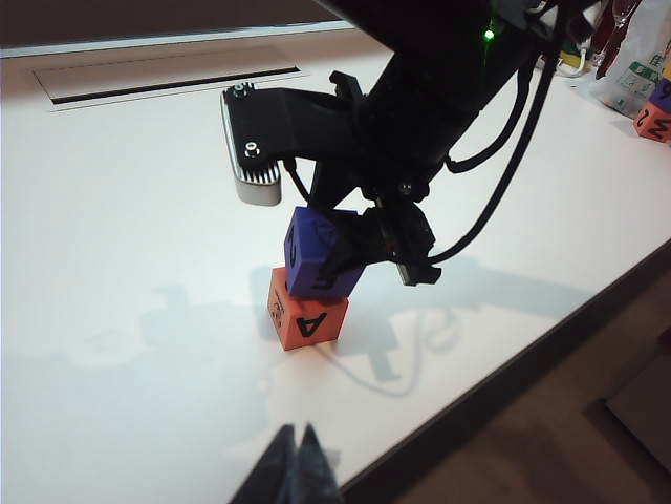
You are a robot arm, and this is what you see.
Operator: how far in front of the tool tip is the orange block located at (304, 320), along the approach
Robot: About 0.245 m
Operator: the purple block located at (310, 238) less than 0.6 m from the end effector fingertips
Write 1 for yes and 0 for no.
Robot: 1
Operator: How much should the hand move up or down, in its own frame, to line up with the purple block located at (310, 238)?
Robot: Down by 0.079 m
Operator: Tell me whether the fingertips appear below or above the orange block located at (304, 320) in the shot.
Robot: Below
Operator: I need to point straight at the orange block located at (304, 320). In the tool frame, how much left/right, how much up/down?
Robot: Left by 0.025 m, down by 0.155 m
